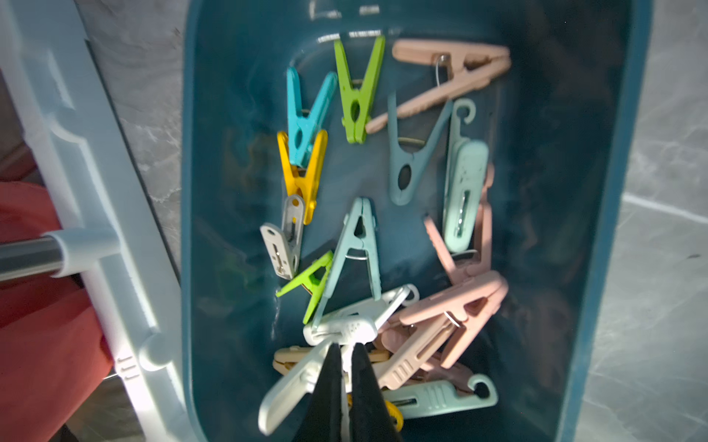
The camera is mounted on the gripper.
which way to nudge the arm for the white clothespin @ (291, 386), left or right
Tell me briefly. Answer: Left.
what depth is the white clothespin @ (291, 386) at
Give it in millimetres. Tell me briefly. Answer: 122 millimetres.
